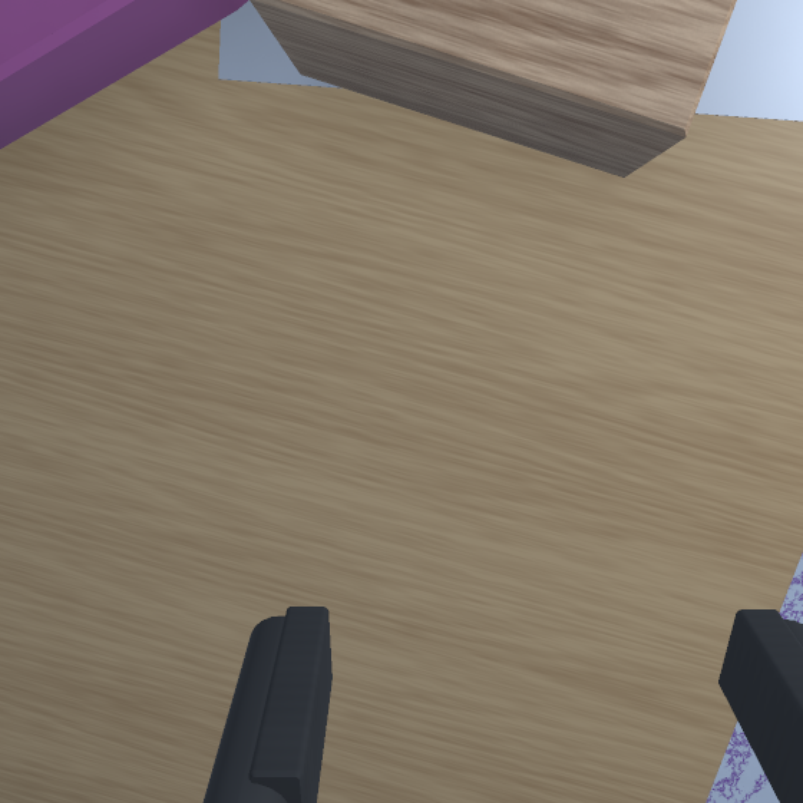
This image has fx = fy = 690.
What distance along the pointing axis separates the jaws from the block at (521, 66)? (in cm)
11.8 cm
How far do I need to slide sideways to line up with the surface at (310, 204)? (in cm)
Left: 5.8 cm
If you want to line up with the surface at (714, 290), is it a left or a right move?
Right
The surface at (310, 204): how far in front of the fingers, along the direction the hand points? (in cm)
18.2 cm
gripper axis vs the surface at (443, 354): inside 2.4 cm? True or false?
True
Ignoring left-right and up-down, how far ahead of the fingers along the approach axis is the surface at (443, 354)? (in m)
0.164 m
